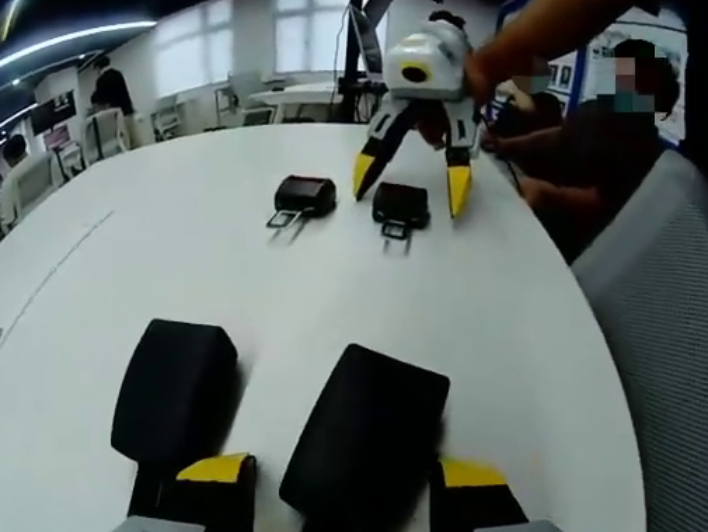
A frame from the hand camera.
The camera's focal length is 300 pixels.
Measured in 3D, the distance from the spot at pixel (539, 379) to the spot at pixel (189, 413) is 18.3 cm.
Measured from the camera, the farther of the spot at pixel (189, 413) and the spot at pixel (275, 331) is the spot at pixel (275, 331).
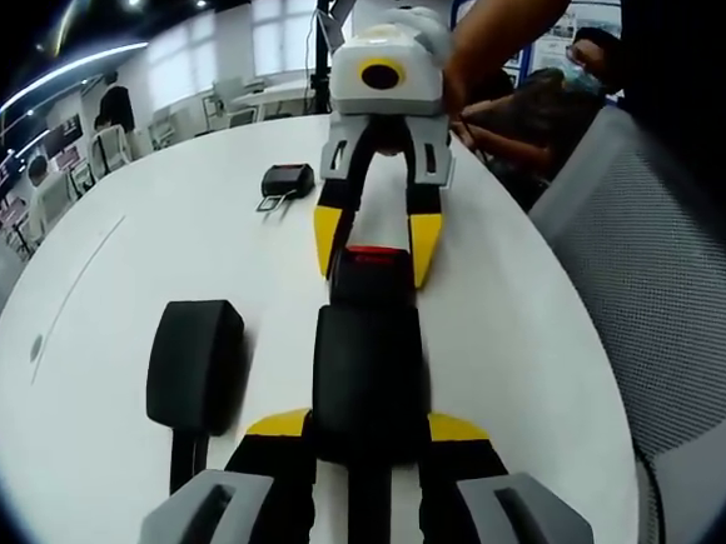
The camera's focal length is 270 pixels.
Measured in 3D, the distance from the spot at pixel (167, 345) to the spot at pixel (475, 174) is 38.3 cm.
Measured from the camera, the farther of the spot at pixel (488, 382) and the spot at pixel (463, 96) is the spot at pixel (463, 96).
